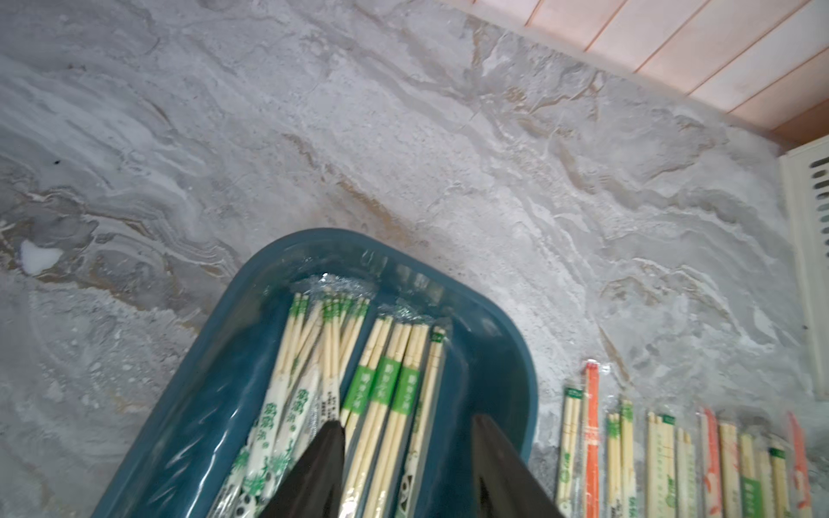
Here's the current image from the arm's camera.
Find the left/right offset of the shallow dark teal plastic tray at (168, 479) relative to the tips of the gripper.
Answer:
Probably 126 millimeters to the left.
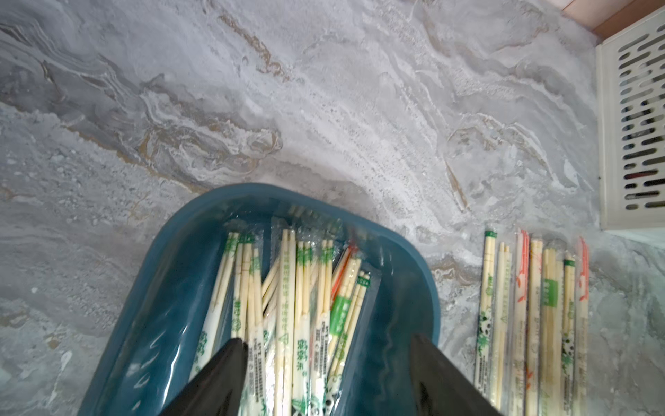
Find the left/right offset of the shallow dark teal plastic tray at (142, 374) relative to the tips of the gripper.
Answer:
Probably 109 millimeters to the left.
